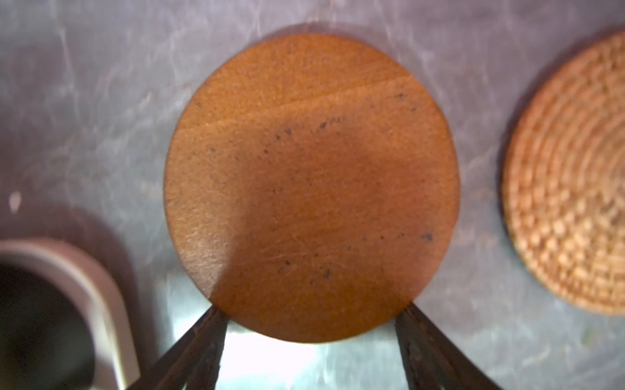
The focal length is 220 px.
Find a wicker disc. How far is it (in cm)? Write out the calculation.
Pixel: (567, 188)
Endpoints: (562, 63), (562, 298)
Span in the image = 298 - 63 = 235 px
Physical span ≈ 9.0 cm
Distance = focal length * physical span / span in the image = 220 * 9.0 / 235 = 8.4 cm
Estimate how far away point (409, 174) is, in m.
0.076
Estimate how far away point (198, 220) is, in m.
0.078
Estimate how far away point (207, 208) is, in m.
0.078
